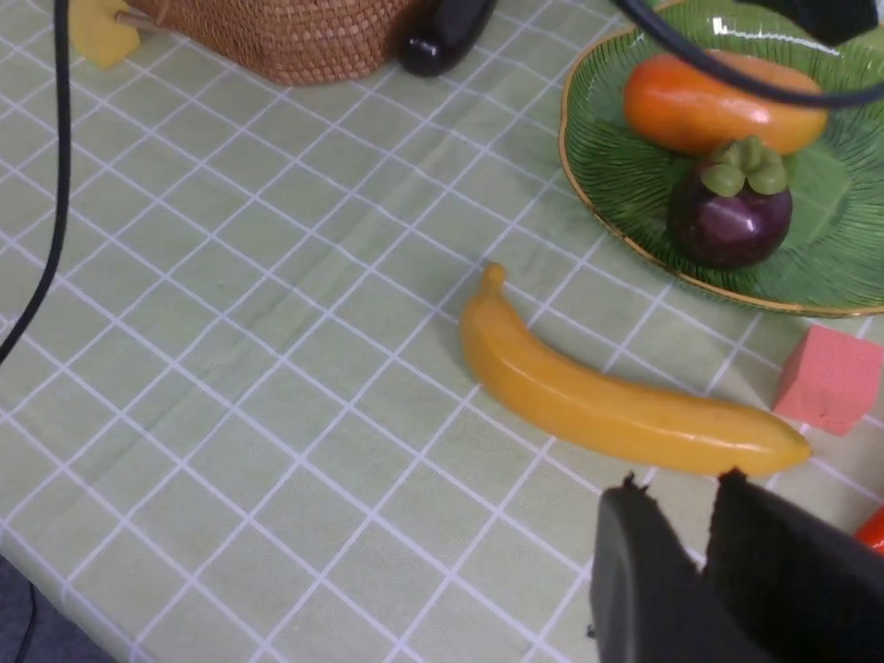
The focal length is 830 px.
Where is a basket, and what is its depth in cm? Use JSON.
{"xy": [308, 42], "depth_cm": 54.3}
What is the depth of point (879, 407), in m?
0.437
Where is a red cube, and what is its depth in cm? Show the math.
Position in the image: (828, 389)
Edge pixels: (815, 426), (846, 334)
Size in pixels = √((846 − 815)² + (426 − 334)²) = 97 px
Actual size ≈ 4.9 cm
Depth = focal length × actual size ÷ size in pixels = 830 × 4.9 ÷ 97 = 41.9 cm
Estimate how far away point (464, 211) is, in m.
0.521
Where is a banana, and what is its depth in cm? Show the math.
Position in the image: (644, 424)
Edge pixels: (461, 314), (751, 473)
Size in pixels = √((751 − 461)² + (473 − 314)²) = 331 px
Actual size ≈ 16.1 cm
Depth = focal length × actual size ÷ size in pixels = 830 × 16.1 ÷ 331 = 40.4 cm
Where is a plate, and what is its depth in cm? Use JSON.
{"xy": [844, 270], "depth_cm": 48.2}
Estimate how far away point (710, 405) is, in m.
0.408
